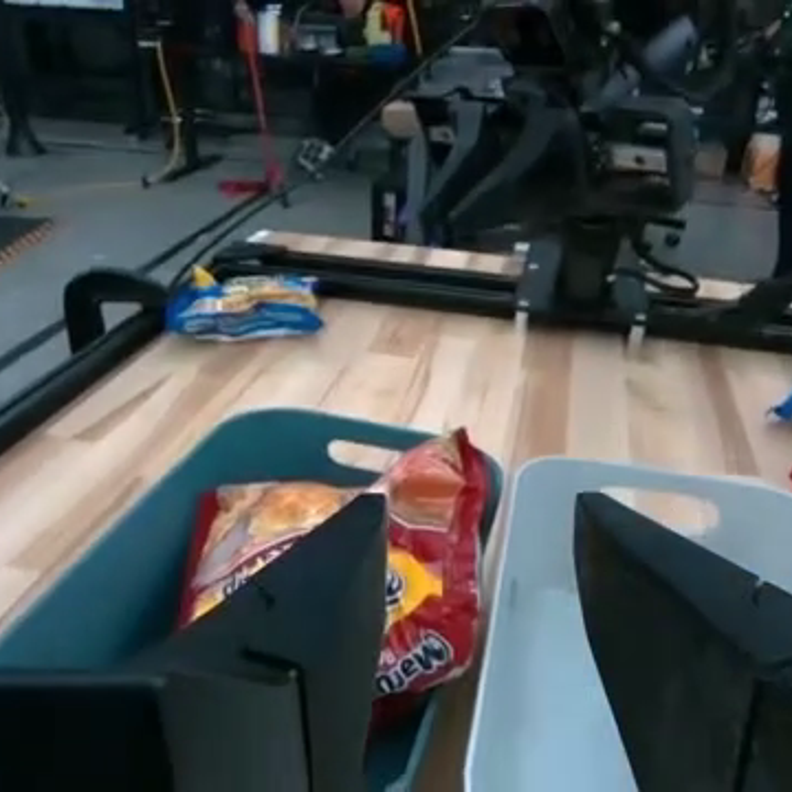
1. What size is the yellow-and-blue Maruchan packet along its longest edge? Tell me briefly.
close to 5.0 in
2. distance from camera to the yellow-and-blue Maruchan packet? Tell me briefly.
About 23.9 in from the camera.
